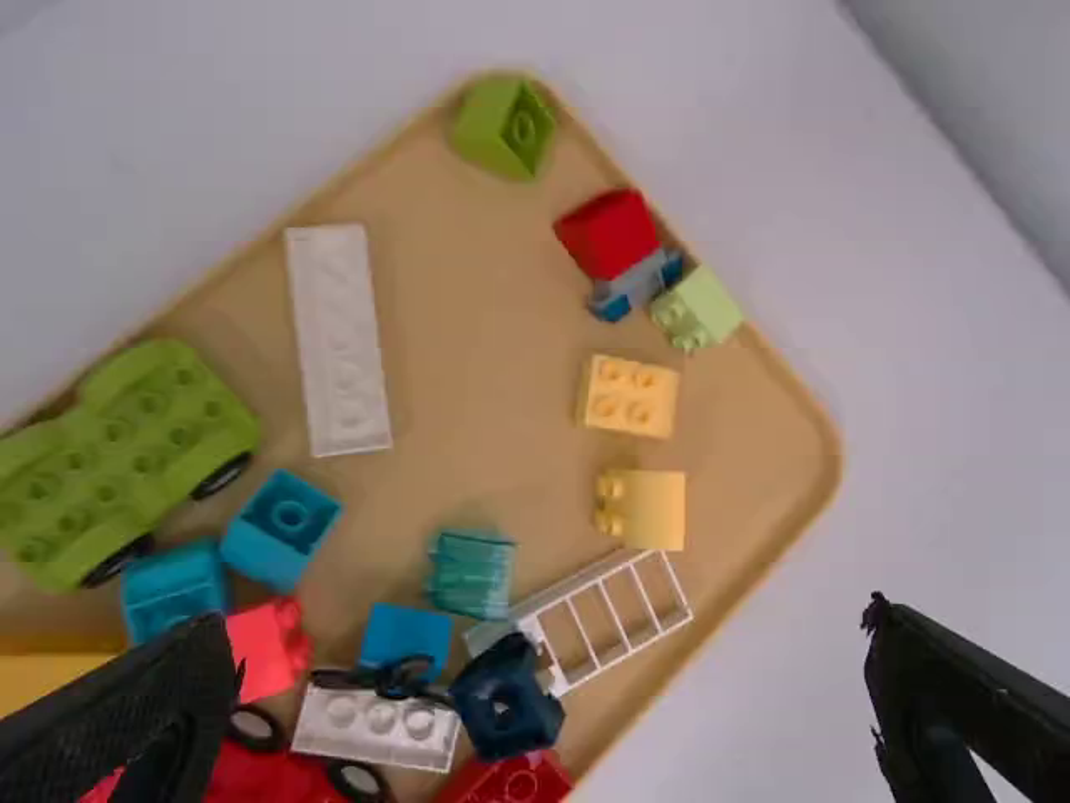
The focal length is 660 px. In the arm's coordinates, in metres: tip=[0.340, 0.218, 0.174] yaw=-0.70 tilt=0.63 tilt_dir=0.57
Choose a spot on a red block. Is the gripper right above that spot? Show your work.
Red block: at (607, 235)
Going straight down, the gripper lands at: (459, 553)
Error right in the image: about 0.064 m
Error up in the image: about 0.139 m
Image right, in the arm's axes = (cos(yaw), sin(yaw)) = (cos(-0.70), sin(-0.70)) = (0.765, -0.644)
Image up, in the arm's axes = (-sin(yaw), cos(yaw)) = (0.644, 0.765)
Move = error right * image right + error up * image up = 0.064 * (0.765, -0.644) + 0.139 * (0.644, 0.765) = (0.138, 0.065) m
New position = tip + move = (0.340, 0.218) + (0.138, 0.065) = (0.478, 0.283) m
Distance to move = sqrt(0.138^2 + 0.065^2) = 0.153 m
Lined up (within 0.02 m)? 0.153 >= 0.02, so no
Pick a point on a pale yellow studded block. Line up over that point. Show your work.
Pale yellow studded block: at (626, 397)
Going straight down, the gripper lands at: (459, 553)
Error right in the image: about 0.074 m
Error up in the image: about 0.067 m
Image right, in the arm's axes = (cos(yaw), sin(yaw)) = (cos(-0.70), sin(-0.70)) = (0.765, -0.644)
Image up, in the arm's axes = (-sin(yaw), cos(yaw)) = (0.644, 0.765)
Move = error right * image right + error up * image up = 0.074 * (0.765, -0.644) + 0.067 * (0.644, 0.765) = (0.100, 0.004) m
New position = tip + move = (0.340, 0.218) + (0.100, 0.004) = (0.440, 0.222) m
Distance to move = sqrt(0.100^2 + 0.004^2) = 0.100 m
Lined up before moving (within 0.02 m)? 0.100 >= 0.02, so no
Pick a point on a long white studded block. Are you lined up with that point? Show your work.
Long white studded block: at (346, 410)
Going straight down, the gripper lands at: (459, 553)
Error right in the image: about -0.047 m
Error up in the image: about 0.059 m
Image right, in the arm's axes = (cos(yaw), sin(yaw)) = (cos(-0.70), sin(-0.70)) = (0.765, -0.644)
Image up, in the arm's axes = (-sin(yaw), cos(yaw)) = (0.644, 0.765)
Move = error right * image right + error up * image up = -0.047 * (0.765, -0.644) + 0.059 * (0.644, 0.765) = (0.002, 0.075) m
New position = tip + move = (0.340, 0.218) + (0.002, 0.075) = (0.342, 0.293) m
Distance to move = sqrt(0.002^2 + 0.075^2) = 0.075 m
Lined up (within 0.02 m)? 0.075 >= 0.02, so no
